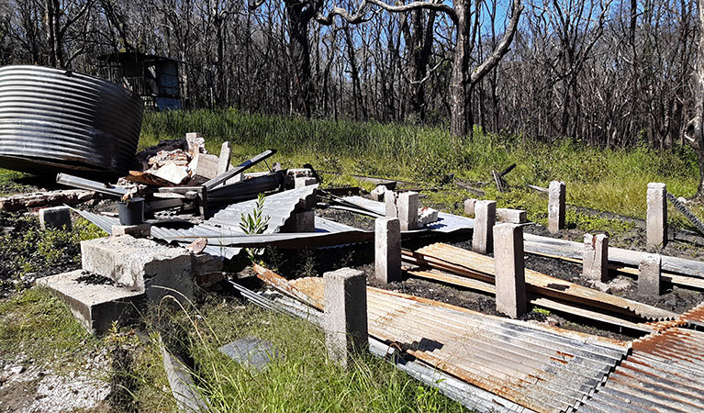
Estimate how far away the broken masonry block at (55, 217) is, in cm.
571.9
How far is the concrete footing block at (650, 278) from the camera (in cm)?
410.2
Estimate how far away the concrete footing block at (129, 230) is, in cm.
444.9
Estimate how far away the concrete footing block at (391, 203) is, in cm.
593.8
